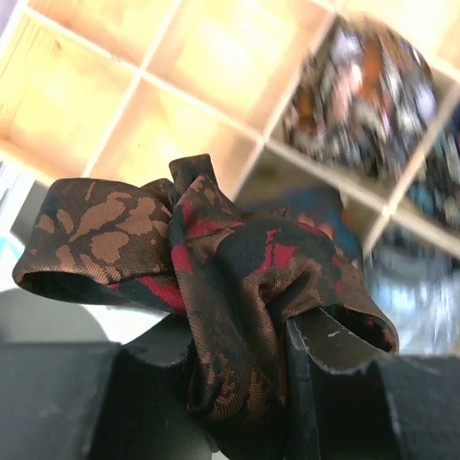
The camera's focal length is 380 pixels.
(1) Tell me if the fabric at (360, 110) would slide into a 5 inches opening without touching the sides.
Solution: yes
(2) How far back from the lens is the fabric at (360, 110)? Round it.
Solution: roughly 0.24 meters
